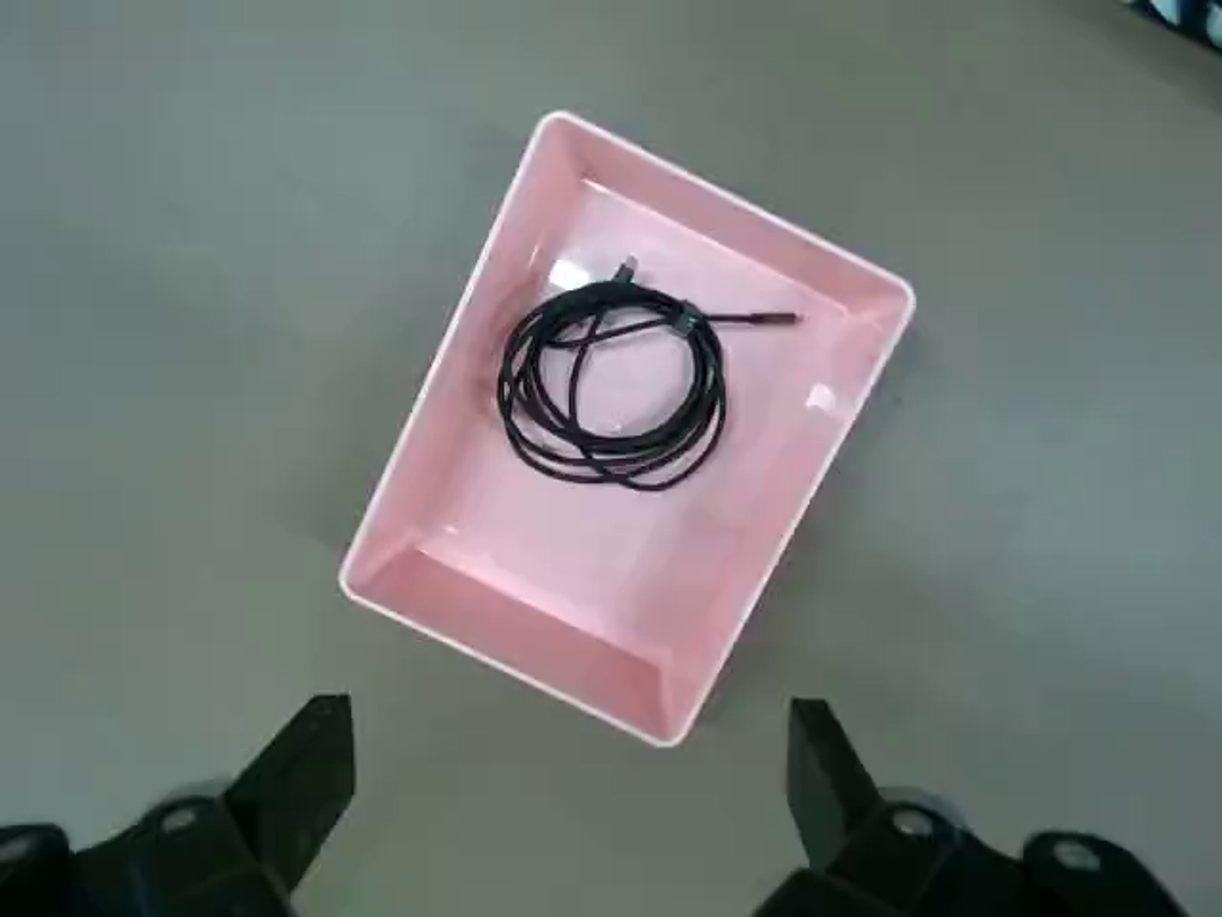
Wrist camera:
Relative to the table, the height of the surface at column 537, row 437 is 0.000 metres.
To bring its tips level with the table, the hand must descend 0.396 metres.
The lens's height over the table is 0.543 metres.
